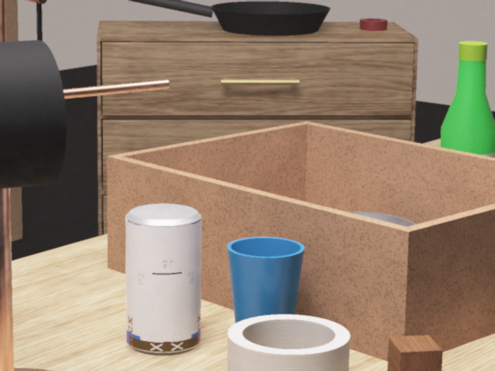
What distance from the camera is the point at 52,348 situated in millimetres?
1288

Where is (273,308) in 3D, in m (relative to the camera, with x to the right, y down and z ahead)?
(0.022, 0.106, 1.265)

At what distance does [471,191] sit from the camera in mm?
1538

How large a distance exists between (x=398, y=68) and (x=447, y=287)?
5.224 ft

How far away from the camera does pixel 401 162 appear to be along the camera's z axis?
160.1 centimetres

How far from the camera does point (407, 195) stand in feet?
5.26

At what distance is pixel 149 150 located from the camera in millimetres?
1537

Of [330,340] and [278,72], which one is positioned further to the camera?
[278,72]

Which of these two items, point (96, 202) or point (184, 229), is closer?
point (184, 229)

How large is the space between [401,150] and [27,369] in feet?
1.85

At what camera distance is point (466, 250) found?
129.1 cm

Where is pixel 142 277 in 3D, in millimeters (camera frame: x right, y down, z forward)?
(-90, 79, 1258)

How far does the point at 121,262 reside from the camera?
1.51 m

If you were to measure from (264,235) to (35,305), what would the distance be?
236mm

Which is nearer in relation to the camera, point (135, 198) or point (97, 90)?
point (97, 90)

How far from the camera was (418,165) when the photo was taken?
5.198ft

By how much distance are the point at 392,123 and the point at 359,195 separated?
1.22 m
